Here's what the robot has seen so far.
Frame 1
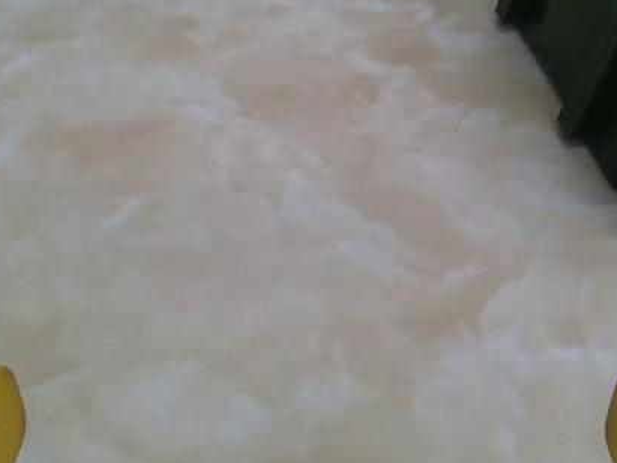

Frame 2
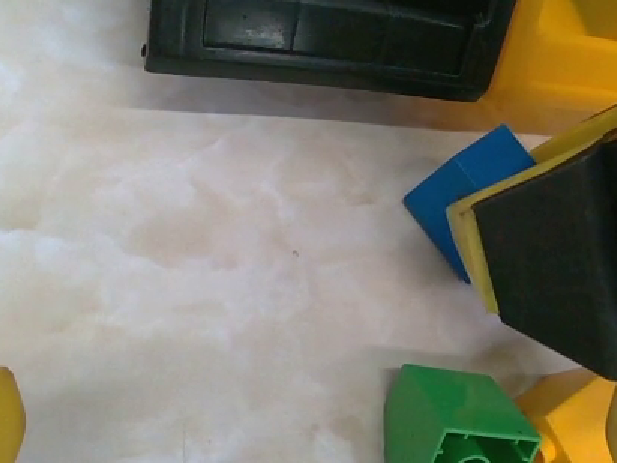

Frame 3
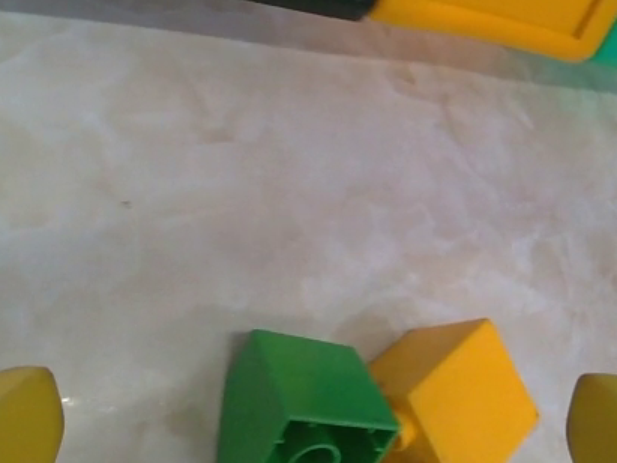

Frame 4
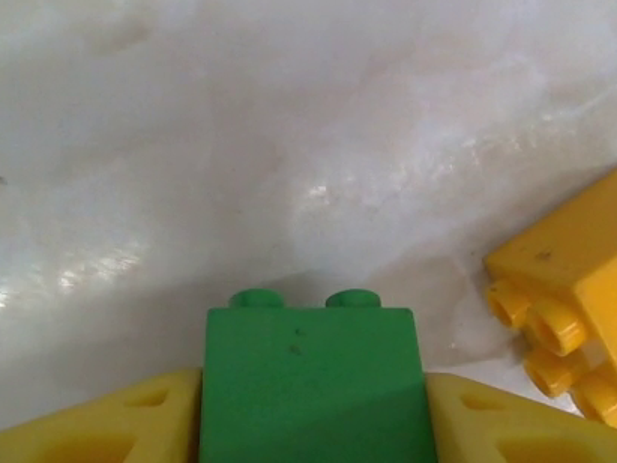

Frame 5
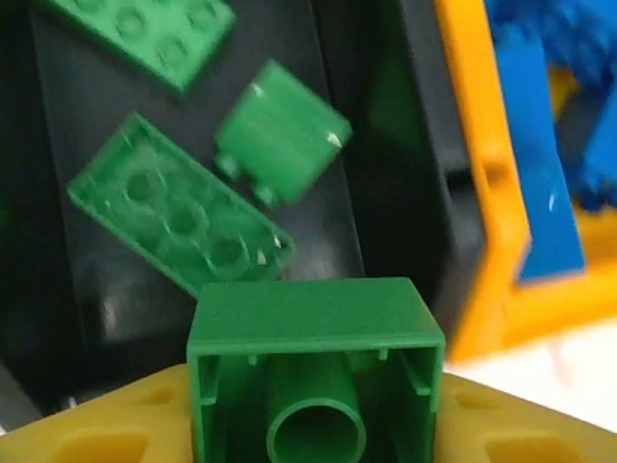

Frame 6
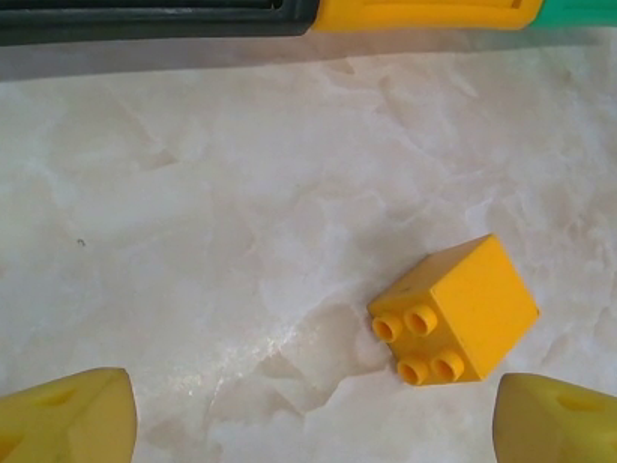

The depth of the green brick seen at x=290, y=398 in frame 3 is 13 cm.
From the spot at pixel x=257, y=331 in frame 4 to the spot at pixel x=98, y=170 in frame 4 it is 5 cm.
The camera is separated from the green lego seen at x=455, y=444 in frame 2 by 17 cm.
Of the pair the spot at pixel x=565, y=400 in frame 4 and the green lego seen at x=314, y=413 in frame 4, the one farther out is the spot at pixel x=565, y=400 in frame 4.
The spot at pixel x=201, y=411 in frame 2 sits 16 cm from the camera.
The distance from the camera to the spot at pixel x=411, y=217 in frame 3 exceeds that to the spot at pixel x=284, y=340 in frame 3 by 5 cm.
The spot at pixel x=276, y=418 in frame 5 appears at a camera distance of 8 cm.
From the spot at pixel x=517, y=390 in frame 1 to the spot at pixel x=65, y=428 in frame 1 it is 12 cm.
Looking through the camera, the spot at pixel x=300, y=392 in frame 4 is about 8 cm away.
